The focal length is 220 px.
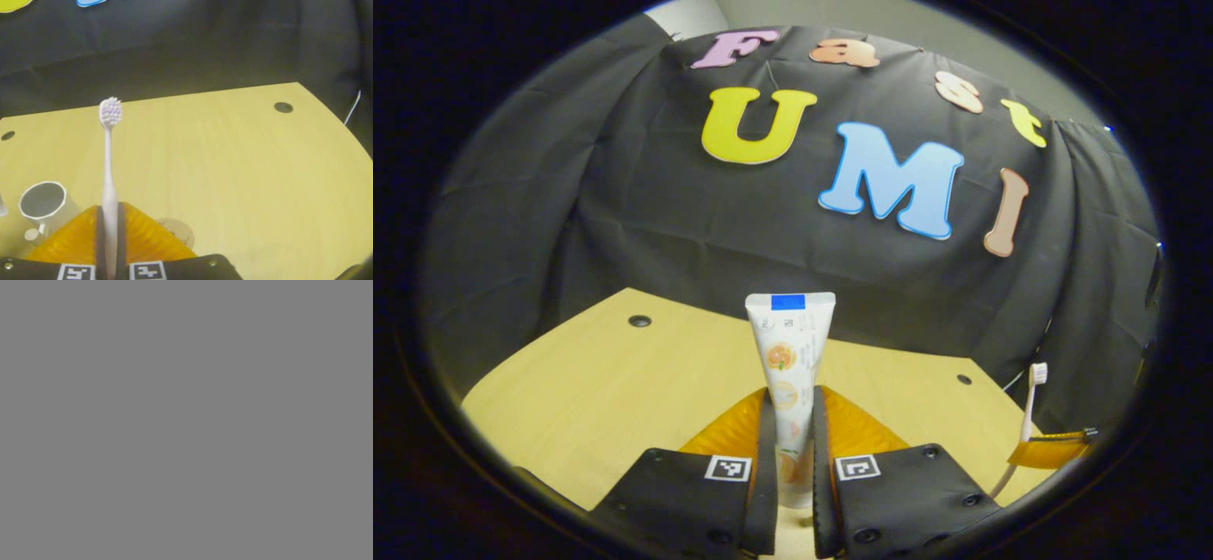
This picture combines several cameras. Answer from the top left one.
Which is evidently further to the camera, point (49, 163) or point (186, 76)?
point (186, 76)

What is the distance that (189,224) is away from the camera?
309 mm

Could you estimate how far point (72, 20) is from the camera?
522 mm

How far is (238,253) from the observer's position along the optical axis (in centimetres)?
26.1

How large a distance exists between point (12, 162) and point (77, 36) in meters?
0.495

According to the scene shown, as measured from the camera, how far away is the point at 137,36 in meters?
0.565

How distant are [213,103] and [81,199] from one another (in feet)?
1.474

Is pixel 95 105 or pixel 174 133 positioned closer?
pixel 174 133

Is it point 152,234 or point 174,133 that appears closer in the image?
point 152,234

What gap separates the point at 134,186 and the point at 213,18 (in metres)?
0.527

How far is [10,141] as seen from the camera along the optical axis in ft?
1.728

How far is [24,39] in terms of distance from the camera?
53.6 cm

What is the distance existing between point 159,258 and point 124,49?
2.142 feet

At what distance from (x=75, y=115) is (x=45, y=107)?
23.0 cm

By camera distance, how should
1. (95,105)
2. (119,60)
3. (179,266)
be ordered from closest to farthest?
1. (179,266)
2. (119,60)
3. (95,105)

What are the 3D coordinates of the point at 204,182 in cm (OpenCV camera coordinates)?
(3.4, 8.3, 38.0)

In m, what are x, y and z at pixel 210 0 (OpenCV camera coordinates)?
(0.104, -0.417, 0.485)

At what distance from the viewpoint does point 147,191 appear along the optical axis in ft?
1.200

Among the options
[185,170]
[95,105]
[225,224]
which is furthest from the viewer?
[95,105]

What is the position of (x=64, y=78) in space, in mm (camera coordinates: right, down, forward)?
(-426, -249, 652)

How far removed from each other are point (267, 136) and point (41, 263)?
47.3 centimetres

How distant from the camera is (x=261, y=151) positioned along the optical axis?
0.432 meters

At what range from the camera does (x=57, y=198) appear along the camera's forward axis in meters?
0.249
